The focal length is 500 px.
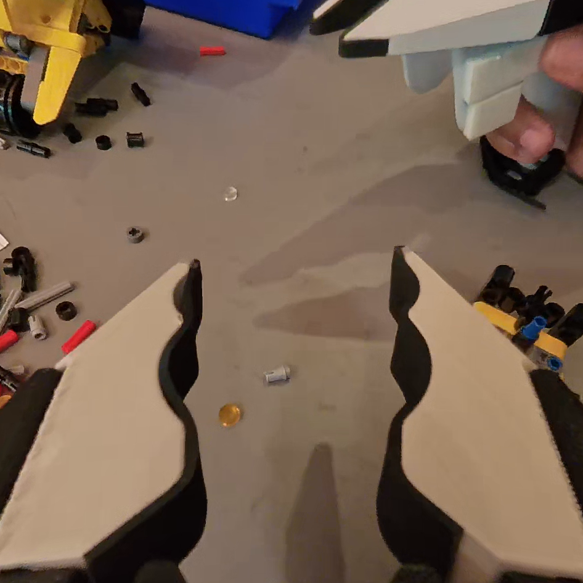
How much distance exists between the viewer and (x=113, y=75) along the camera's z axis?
0.304 m

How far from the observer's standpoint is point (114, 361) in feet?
0.308

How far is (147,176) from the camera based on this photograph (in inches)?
10.18

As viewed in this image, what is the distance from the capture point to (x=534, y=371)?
0.091 meters

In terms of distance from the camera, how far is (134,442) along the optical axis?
7.7 cm

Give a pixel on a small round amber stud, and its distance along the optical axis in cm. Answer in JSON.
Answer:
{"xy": [230, 414], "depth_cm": 18.8}

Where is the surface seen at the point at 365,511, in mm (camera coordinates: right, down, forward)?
(27, 79, 174)

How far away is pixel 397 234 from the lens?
9.93 inches

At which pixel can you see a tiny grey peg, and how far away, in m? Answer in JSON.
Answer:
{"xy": [278, 373], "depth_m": 0.196}

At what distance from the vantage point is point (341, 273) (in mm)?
234

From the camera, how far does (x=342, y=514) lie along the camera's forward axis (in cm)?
17.2
